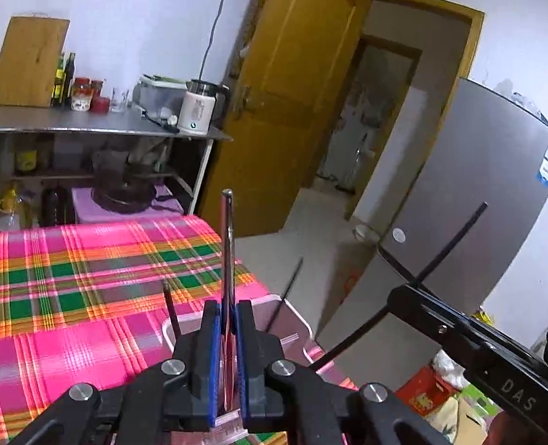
[request] Give me the range from the camera to pixel <219, 14>. Reply in plain English.
[reply] Close to 1.38 m.
[request] What's the depth of pixel <6, 172> in this frame? Reply in plain English.
[reply] About 0.94 m.
[request] please estimate depth for pixel <145, 178>
Reply in plain English.
[reply] About 1.41 m from the camera.
[request] Find the distance between pixel <130, 140> and the camera. Reply in plain English.
[reply] It's about 1.38 m away.
